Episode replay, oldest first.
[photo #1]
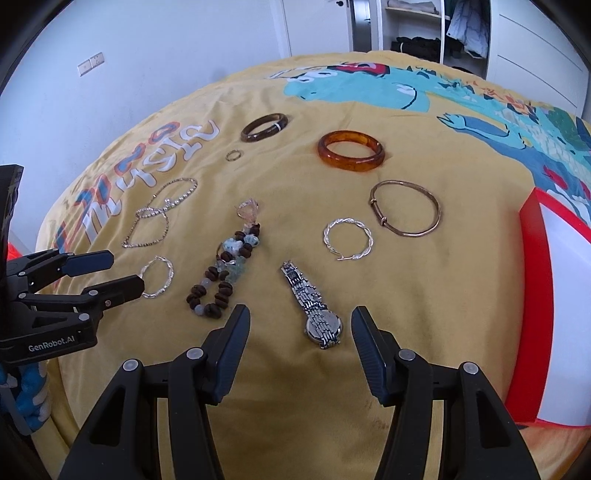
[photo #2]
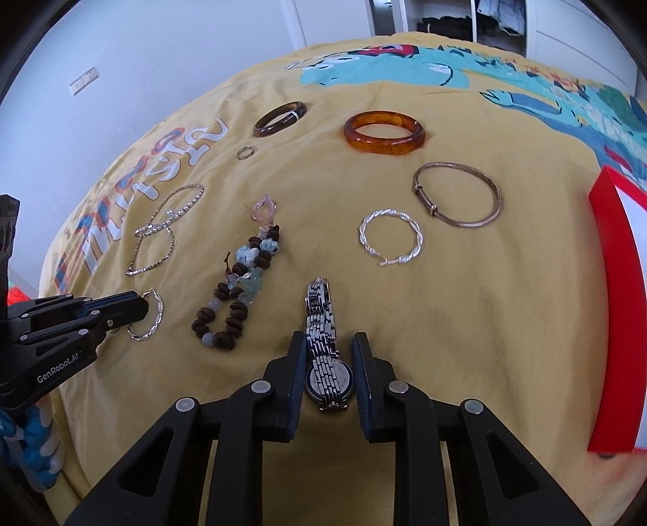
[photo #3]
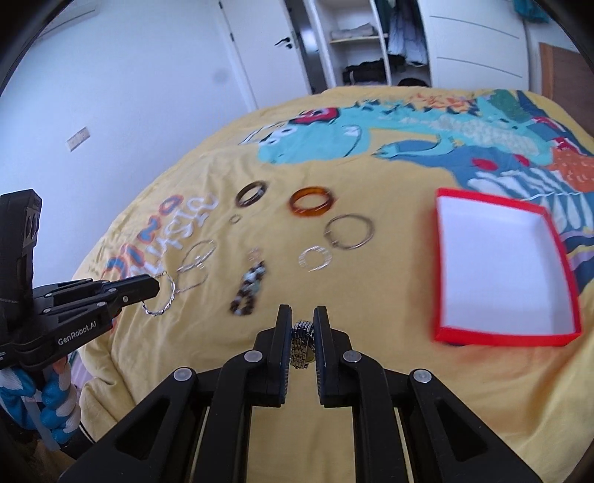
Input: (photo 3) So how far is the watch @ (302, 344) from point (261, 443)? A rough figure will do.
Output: around 15 centimetres
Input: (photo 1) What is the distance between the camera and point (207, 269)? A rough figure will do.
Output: around 17 centimetres
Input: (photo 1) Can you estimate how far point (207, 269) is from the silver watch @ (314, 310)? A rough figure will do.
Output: around 9 centimetres
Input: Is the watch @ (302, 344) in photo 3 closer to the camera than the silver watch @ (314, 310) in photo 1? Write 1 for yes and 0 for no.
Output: 1
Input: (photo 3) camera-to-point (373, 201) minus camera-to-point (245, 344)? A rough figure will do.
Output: around 11 centimetres
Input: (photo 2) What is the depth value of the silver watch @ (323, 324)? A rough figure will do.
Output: around 12 centimetres
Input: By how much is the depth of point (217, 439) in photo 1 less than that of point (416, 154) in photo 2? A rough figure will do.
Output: 9 centimetres
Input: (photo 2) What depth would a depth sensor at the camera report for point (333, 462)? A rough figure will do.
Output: around 8 centimetres
